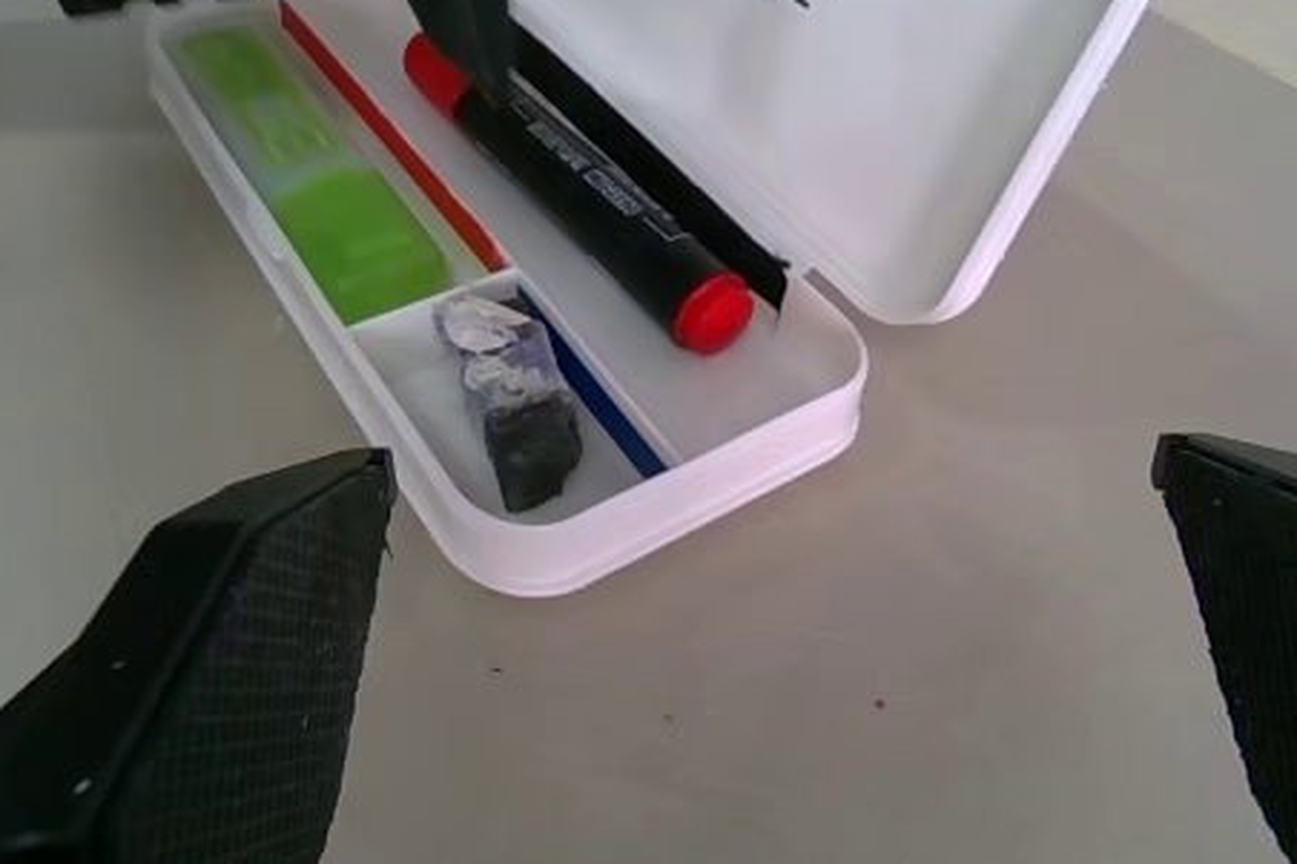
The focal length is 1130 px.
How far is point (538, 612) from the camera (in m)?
0.191
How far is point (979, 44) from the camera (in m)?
0.202
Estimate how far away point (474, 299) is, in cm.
21.9
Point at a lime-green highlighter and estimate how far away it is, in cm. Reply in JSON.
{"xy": [365, 248], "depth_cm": 23.0}
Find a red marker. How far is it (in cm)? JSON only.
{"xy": [701, 305], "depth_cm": 22.6}
